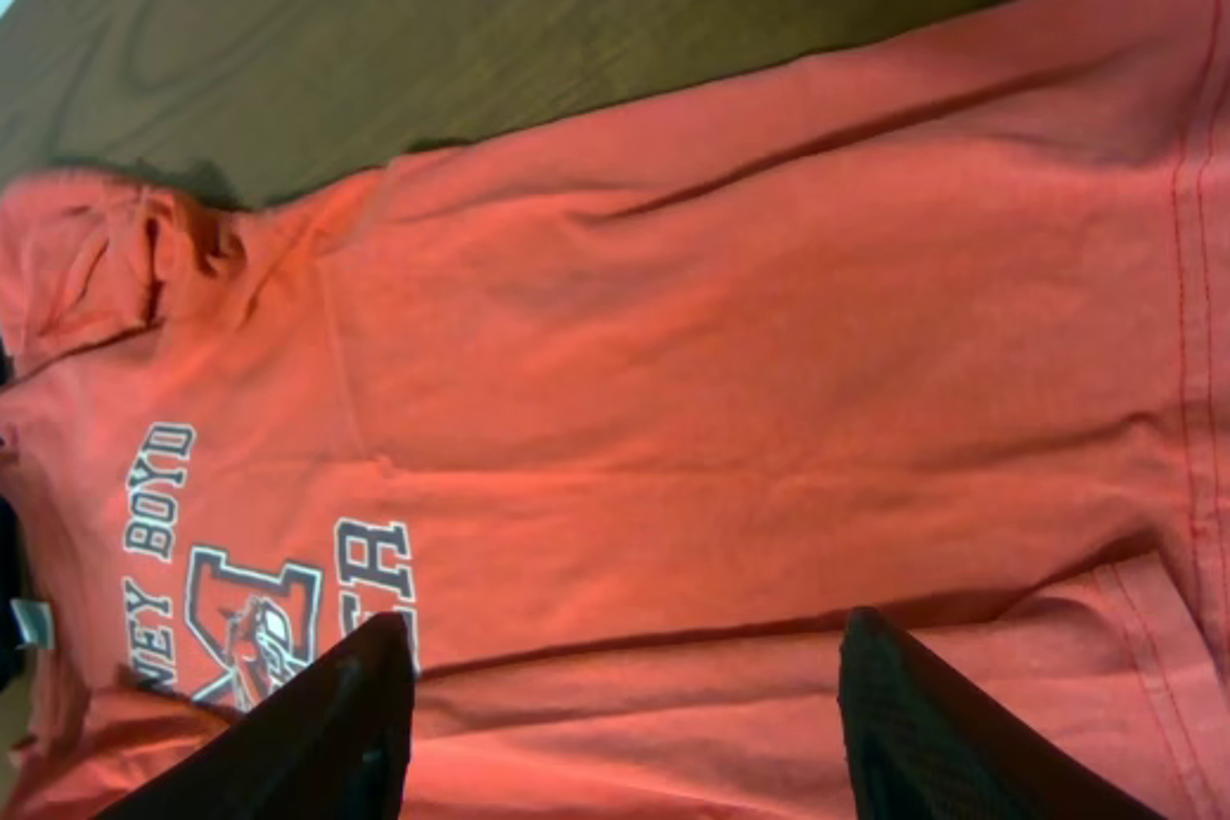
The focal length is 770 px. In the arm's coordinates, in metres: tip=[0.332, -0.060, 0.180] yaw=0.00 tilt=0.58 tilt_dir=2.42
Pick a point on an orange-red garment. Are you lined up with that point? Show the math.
Orange-red garment: pixel (868, 325)
Going straight down, the gripper lands at: (867, 464)
Gap right in the image: about -0.001 m
Gap up in the image: about 0.048 m
Image right, in the arm's axes = (cos(yaw), sin(yaw)) = (cos(0.00), sin(0.00)) = (1.000, 0.000)
Image up, in the arm's axes = (-sin(yaw), cos(yaw)) = (0.000, 1.000)
Move = gap right * image right + gap up * image up = -0.001 * (1.000, 0.000) + 0.048 * (0.000, 1.000) = (-0.001, 0.048) m
New position = tip + move = (0.332, -0.060) + (-0.001, 0.048) = (0.331, -0.012) m
Distance to move = sqrt((-0.001)^2 + 0.048^2) = 0.048 m
Lined up (within 0.02 m)? 0.048 >= 0.02, so no
